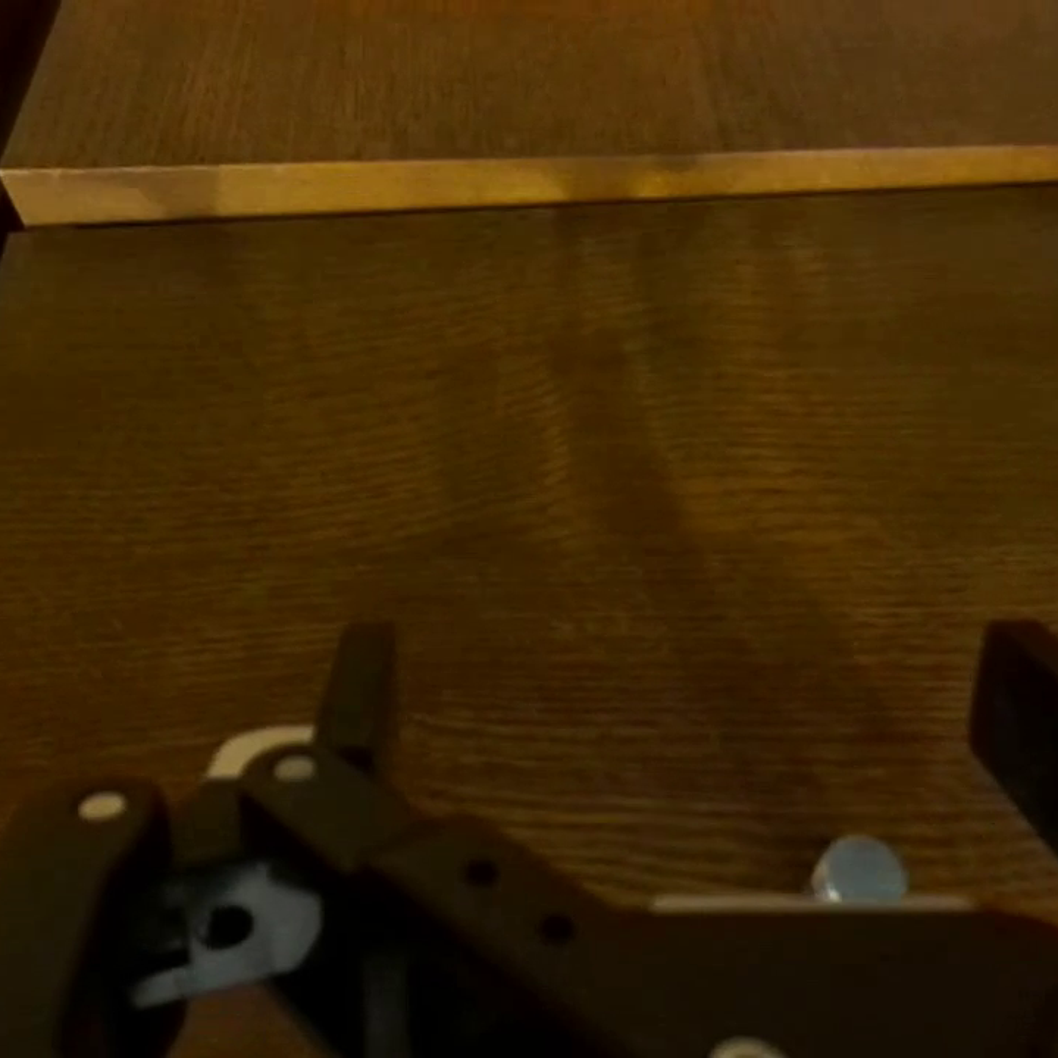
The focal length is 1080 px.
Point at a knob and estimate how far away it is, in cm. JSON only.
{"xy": [861, 870], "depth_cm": 16.2}
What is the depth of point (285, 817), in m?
0.108
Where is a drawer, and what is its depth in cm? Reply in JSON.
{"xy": [551, 443], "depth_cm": 22.2}
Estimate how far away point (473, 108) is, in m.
0.270
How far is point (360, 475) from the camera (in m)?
0.219
